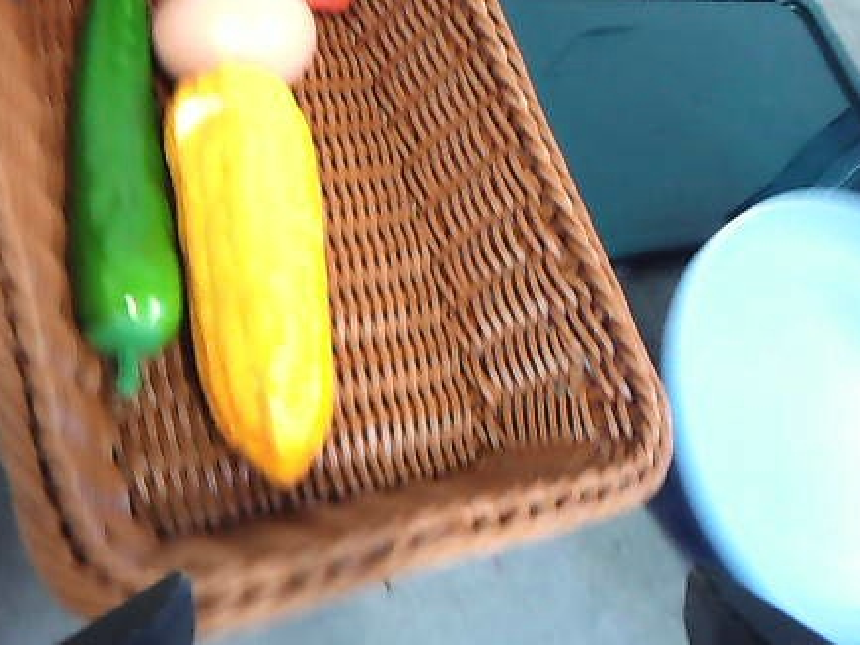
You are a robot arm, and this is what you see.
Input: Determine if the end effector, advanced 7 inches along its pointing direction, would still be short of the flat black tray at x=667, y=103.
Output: Yes
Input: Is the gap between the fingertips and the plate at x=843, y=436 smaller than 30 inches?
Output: Yes
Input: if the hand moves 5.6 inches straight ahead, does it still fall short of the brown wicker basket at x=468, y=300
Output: Yes
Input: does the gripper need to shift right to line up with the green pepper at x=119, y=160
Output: No
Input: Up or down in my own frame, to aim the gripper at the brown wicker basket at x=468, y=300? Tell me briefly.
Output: It's down in the gripper's frame.
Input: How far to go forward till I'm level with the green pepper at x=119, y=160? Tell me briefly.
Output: It's 7.2 inches.
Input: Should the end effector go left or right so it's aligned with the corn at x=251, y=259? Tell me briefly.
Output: Left.
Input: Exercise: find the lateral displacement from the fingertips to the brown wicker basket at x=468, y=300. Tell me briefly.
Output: About 0.3 inches to the right.
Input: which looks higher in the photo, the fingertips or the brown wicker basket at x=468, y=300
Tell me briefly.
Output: In the photo, the brown wicker basket at x=468, y=300 appears higher than the fingertips.
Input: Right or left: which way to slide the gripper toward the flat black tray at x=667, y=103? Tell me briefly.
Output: Right, I think.
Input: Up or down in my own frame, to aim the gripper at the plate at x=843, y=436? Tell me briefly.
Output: Go down.
